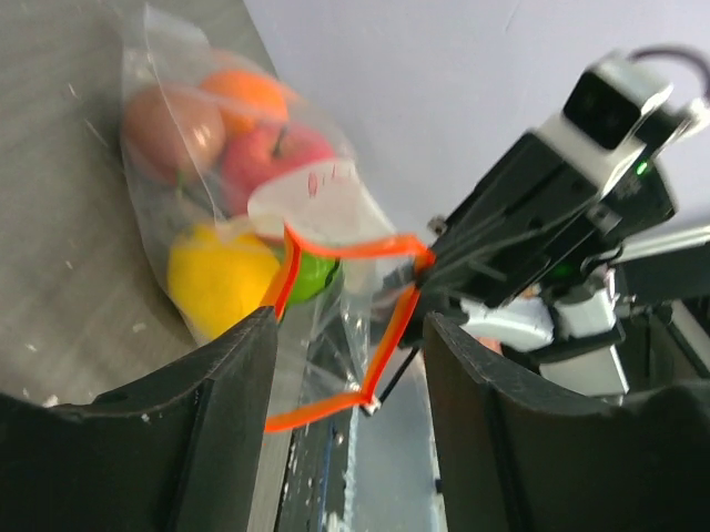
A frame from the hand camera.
**Robot self-check: advance 13 cm in gripper direction; still short of the white label?
A) Yes
B) No**
B

**Tell the distance of the fingers tips to the yellow fruit @ (217, 279).
A) 6.0 cm
B) 12.1 cm**
B

**aim check on the white label, tolerance 4 cm
A) No
B) Yes**
B

